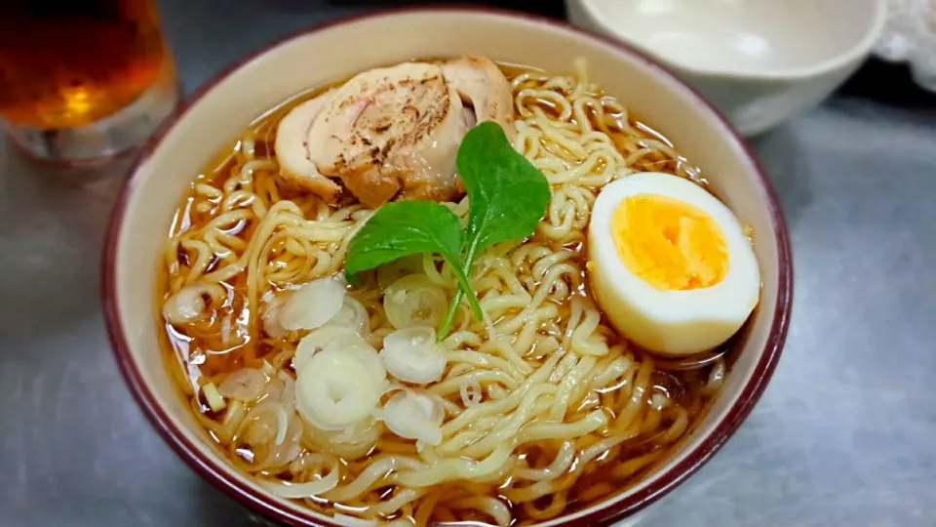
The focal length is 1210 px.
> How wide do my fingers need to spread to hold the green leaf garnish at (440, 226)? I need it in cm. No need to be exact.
6 cm
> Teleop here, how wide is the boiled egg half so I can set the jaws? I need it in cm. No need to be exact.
4 cm
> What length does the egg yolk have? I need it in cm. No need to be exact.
3 cm
